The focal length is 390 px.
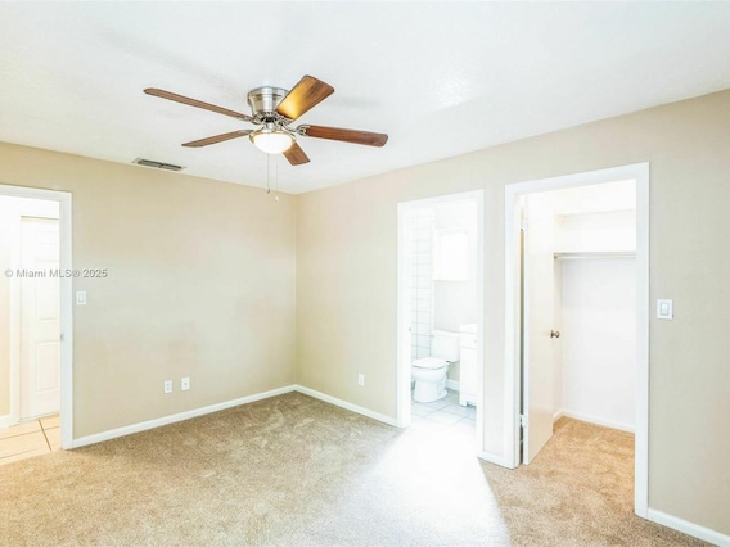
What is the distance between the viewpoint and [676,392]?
2273mm

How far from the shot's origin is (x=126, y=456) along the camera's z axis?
303cm

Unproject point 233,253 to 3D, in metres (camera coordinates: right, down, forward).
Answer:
(-1.46, -0.22, 4.23)

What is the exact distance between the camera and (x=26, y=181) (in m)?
2.94

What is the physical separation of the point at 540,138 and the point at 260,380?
3709mm

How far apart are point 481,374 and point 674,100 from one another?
7.05 ft

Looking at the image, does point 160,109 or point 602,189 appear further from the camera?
point 602,189

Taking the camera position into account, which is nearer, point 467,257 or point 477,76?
point 477,76

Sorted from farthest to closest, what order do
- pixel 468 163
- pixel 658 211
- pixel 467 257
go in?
1. pixel 467 257
2. pixel 468 163
3. pixel 658 211

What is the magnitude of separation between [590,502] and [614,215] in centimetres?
251

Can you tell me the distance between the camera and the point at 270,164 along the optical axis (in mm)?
3508

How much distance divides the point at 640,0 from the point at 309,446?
11.2 feet

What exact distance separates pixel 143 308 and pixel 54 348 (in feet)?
4.56

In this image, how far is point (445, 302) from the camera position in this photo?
4.97 m

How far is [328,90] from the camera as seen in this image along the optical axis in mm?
1566

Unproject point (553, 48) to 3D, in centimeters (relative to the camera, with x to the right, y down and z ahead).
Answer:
(83, -100, 173)

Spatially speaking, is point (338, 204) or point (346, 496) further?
point (338, 204)

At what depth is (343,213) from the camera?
4225 mm

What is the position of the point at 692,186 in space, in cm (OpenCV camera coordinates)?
(184, -49, 223)

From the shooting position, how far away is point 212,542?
209 cm

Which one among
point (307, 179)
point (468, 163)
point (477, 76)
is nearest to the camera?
point (477, 76)

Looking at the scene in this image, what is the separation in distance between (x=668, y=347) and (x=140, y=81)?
328 cm

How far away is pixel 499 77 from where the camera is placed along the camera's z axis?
1978 millimetres
